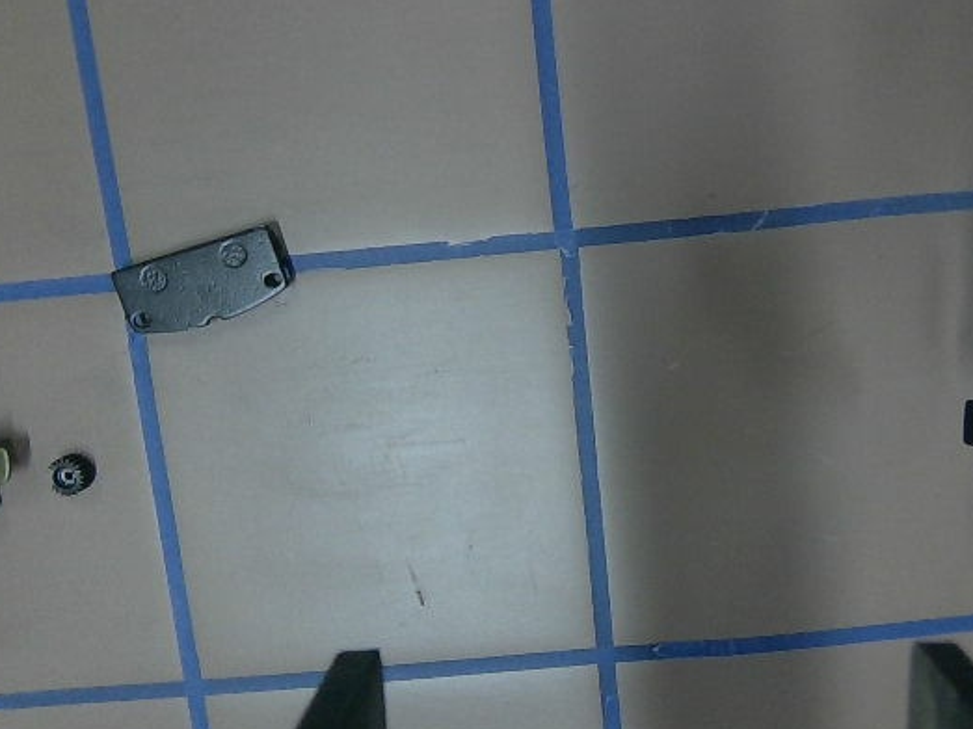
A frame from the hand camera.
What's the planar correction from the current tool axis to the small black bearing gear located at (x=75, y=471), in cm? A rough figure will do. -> 29 left, then 4 down
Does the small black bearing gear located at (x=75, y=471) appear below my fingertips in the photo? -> no
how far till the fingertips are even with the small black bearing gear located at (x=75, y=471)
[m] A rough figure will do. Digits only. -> 0.31
